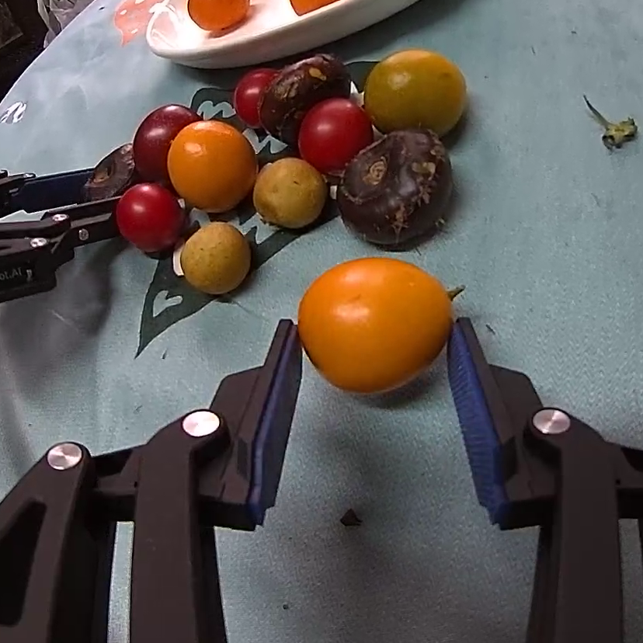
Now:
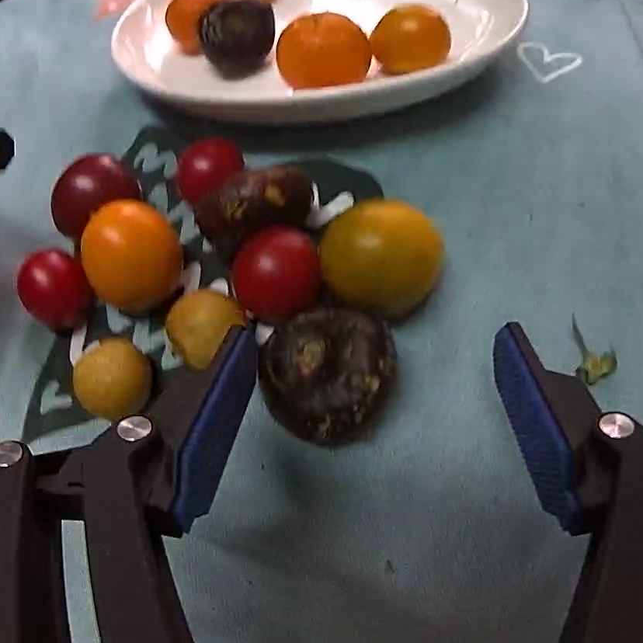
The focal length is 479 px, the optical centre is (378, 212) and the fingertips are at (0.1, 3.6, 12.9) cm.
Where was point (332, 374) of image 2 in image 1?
[395, 171]
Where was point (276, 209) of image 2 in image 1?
[321, 83]
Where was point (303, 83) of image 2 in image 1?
[317, 7]
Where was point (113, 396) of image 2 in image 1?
[218, 260]
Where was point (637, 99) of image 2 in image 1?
out of view
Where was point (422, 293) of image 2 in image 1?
[456, 112]
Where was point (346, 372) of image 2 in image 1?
[406, 163]
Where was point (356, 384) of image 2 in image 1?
[416, 170]
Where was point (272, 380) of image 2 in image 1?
[350, 199]
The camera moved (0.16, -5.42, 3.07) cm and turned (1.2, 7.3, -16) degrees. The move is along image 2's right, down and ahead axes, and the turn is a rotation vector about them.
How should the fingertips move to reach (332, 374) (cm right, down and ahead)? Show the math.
Match in image 1: (395, 171)
Lens distortion: small
Corrected for the turn = (395, 171) rotated by (-1.2, -7.3, 16) degrees = (344, 179)
Parallax in y = 179 - 374 = -195 px
Pixels from centre = 179 - 212 = -33 px
Depth = (focal length * move down - pixels from centre * move ahead) / parallax = (479 * (-5.42) - (-33) * 3.07) / (-195) = (-2596.18 - (-101.31)) / (-195) = -2494.87 / (-195) = 12.8 cm
Right of the camera: about -1.3 cm
Down from the camera: about 4.5 cm
From the fingertips = (right, down, depth) - fingertips = (-1.3, 4.5, 12.8) - (0.1, 3.6, 12.9) = (-1.4, 0.9, -0.1) cm
Between the fingers? yes
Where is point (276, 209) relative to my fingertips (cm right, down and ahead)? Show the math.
Match in image 1: (321, 83)
Lens distortion: small
Corrected for the turn = (321, 83) rotated by (-1.2, -7.3, 16) degrees = (296, 72)
Parallax in y = 72 - 209 = -137 px
Pixels from centre = 72 - 212 = -140 px
Depth = (focal length * move down - pixels from centre * move ahead) / parallax = (479 * (-5.42) - (-140) * 3.07) / (-137) = (-2596.18 - (-429.8)) / (-137) = -2166.38 / (-137) = 15.8 cm
Right of the camera = (x - centre x) * depth / focal length = (276 - 378) * 15.8 / 479 = -3.4 cm
Down from the camera = (y - centre y) * depth / focal length = (209 - 212) * 15.8 / 479 = -0.1 cm
From the fingertips = (right, down, depth) - fingertips = (-3.4, -0.1, 15.8) - (0.1, 3.6, 12.9) = (-3.5, -3.7, 2.9) cm
Between the fingers? no
